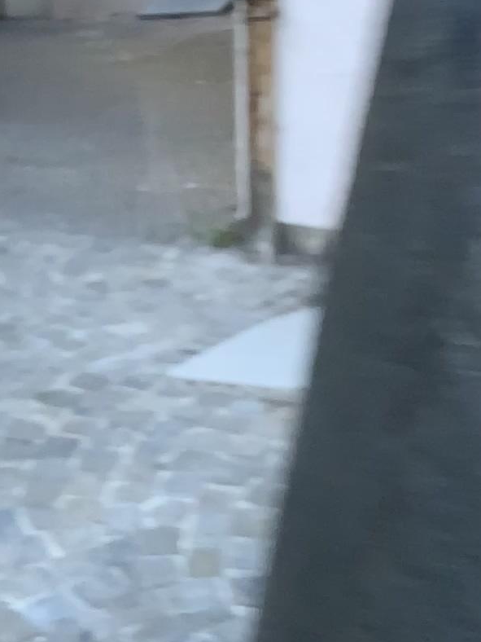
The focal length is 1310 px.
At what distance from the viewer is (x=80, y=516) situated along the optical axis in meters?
2.58

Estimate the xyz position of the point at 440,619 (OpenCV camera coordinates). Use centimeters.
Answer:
(10, 15, 66)

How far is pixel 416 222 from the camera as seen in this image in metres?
0.70

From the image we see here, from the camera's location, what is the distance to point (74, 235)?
462 cm

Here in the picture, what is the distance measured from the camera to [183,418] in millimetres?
3000

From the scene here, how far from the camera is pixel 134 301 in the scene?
3.82 metres

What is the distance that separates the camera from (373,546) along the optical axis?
68cm

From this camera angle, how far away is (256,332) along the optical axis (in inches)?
137

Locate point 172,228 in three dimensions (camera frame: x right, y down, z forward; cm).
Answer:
(-25, -33, 466)

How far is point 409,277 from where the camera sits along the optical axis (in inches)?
27.2

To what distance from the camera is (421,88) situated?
689 mm
